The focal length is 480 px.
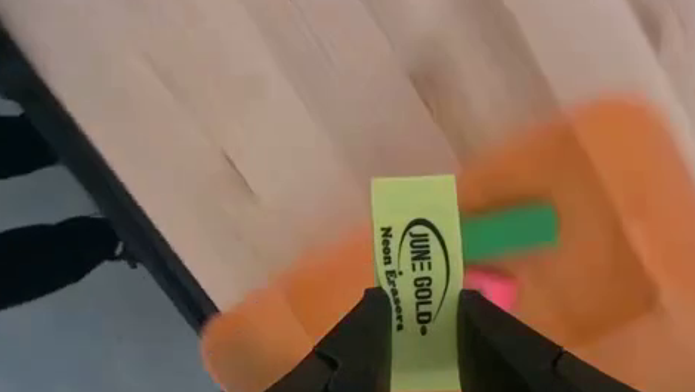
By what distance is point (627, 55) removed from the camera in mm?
191

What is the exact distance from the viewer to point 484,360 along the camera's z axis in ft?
0.269

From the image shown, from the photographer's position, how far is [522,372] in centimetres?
6.6

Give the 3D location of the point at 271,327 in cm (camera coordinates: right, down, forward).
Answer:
(-3.5, 6.1, 22.2)

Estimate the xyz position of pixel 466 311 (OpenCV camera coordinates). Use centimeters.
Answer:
(2.4, 2.3, 9.2)

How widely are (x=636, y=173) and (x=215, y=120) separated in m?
0.189

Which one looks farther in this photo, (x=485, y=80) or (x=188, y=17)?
(x=188, y=17)

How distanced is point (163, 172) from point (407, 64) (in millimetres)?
127

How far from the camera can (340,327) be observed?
83 millimetres

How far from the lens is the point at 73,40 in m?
0.237

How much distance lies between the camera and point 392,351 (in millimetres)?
100

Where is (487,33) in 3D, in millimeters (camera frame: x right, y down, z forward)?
(58, -67, 200)

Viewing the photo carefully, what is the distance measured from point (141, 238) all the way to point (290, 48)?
0.399ft

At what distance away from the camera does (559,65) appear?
0.645 feet

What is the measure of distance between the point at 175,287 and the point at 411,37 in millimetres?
167

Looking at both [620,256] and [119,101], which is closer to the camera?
[620,256]

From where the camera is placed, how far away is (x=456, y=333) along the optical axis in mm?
100

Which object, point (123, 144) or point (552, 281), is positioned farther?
point (123, 144)

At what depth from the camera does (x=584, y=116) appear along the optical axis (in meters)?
0.198

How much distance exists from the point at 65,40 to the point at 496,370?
0.807ft

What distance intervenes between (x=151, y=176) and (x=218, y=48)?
0.070 meters
